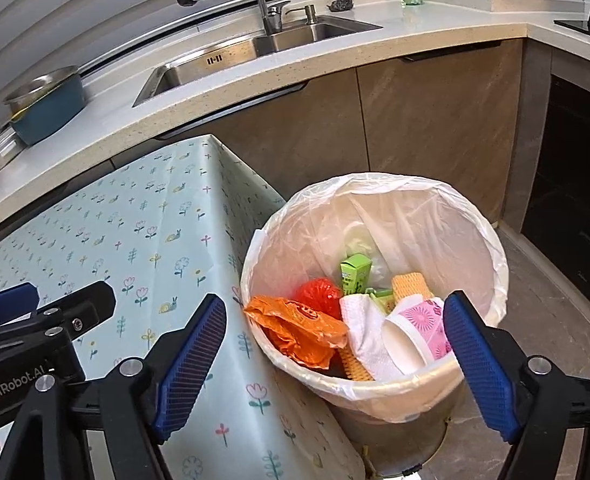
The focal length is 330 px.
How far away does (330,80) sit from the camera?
58.0cm

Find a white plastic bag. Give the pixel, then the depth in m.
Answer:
(489, 249), 0.268 m

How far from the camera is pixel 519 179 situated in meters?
0.882

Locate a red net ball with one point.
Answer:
(319, 295)

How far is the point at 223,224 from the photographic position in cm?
36.2

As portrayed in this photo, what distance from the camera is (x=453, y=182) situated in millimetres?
857

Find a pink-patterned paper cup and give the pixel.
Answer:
(422,322)

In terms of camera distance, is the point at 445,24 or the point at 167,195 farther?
the point at 445,24

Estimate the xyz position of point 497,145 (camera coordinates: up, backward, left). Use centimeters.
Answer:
(26.9, -81.4, -58.5)

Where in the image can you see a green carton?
(354, 273)

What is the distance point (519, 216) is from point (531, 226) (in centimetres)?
6.0

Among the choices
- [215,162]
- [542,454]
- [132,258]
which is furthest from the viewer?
[215,162]

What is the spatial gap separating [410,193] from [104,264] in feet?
1.217

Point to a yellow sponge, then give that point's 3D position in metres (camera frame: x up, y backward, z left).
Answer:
(411, 284), at (-0.059, -0.413, -0.149)

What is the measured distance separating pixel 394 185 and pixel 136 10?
1047 mm

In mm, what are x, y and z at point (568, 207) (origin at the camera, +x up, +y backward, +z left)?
(78, -718, -773)

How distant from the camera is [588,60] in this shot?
0.442 meters

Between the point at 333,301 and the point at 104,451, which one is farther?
the point at 333,301

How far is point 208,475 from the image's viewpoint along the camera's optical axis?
0.176 metres

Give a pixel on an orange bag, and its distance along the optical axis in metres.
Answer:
[298,327], 0.278 metres

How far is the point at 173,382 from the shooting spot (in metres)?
0.079

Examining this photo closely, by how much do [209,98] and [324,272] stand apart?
0.354 metres

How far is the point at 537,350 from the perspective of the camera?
0.765m
